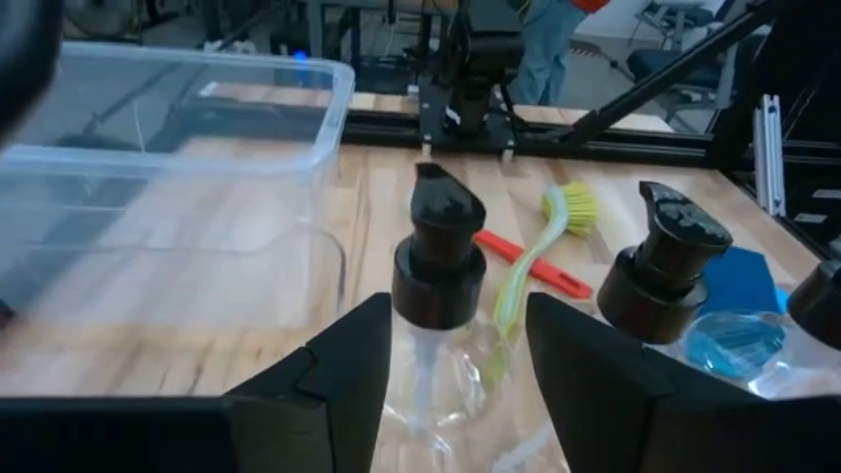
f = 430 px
Input: vertical offset of the end bottle at (434, 327) from the tool axis in the end effector's frame, in cm?
Output: 1.9 cm down
Input: Moving forward 6.2 cm along where it's aimed, does the hand stay short of the end bottle at (434, 327)? (Y/N)
Output: N
